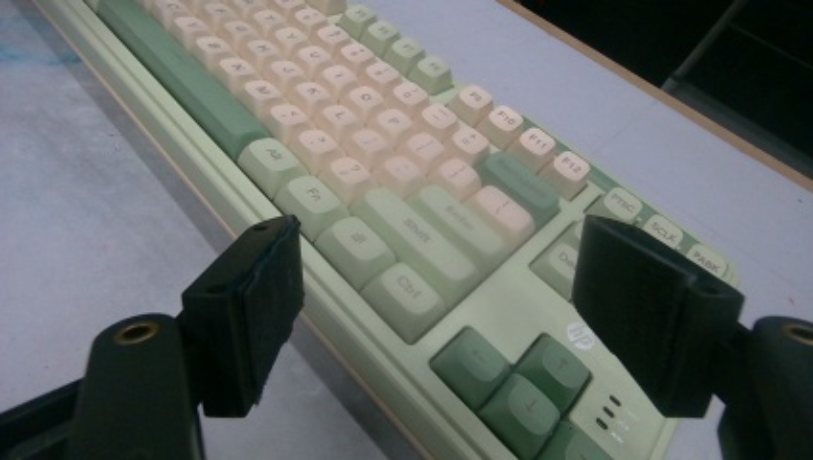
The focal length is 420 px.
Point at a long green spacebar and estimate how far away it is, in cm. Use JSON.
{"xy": [219, 112], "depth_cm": 16.1}
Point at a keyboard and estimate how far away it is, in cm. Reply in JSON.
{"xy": [305, 112], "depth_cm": 17.8}
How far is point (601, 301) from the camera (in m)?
0.090
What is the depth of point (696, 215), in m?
0.263
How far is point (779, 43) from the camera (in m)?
1.194
